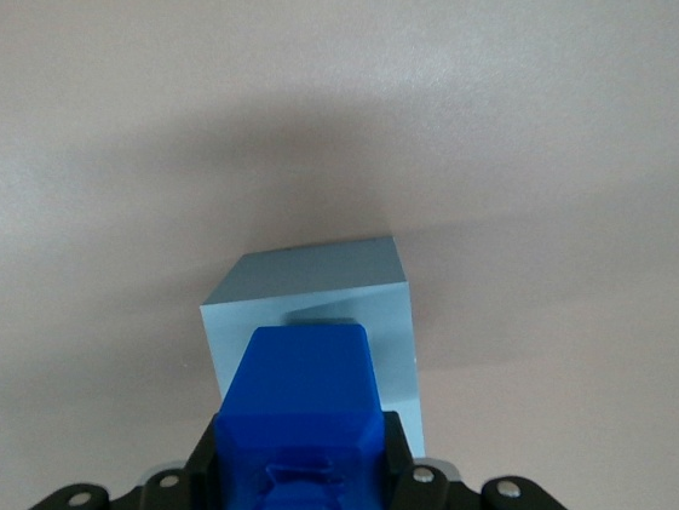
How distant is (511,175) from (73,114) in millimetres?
246

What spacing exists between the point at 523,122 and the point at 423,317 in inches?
4.89

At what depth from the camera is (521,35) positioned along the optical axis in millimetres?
241

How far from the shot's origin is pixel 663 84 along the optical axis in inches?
9.66

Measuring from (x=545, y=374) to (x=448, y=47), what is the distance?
0.203 m

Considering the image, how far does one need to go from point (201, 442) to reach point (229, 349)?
0.263 ft

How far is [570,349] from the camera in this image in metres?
0.286

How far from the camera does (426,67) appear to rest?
247mm

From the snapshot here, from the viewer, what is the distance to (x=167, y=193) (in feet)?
0.881

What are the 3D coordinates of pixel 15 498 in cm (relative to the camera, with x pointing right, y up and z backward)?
(-23.4, -17.6, -33.1)

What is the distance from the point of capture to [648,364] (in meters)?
0.287

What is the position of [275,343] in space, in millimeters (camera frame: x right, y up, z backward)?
(-24, -33, -175)

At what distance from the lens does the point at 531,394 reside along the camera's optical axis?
0.295 meters

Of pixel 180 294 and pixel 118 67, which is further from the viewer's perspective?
pixel 180 294

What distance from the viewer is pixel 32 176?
268mm

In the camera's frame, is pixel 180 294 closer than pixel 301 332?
No

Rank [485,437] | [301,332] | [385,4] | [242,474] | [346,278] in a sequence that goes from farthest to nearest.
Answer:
[485,437], [385,4], [346,278], [301,332], [242,474]

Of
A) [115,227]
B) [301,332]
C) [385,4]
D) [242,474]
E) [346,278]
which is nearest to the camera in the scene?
[242,474]

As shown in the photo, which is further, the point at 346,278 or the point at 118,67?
the point at 118,67

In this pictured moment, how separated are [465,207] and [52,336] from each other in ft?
0.881

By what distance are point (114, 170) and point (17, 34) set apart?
0.083 metres

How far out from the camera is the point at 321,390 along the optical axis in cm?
14.2

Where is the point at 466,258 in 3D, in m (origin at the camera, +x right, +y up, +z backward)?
(0.074, -0.002, -0.273)
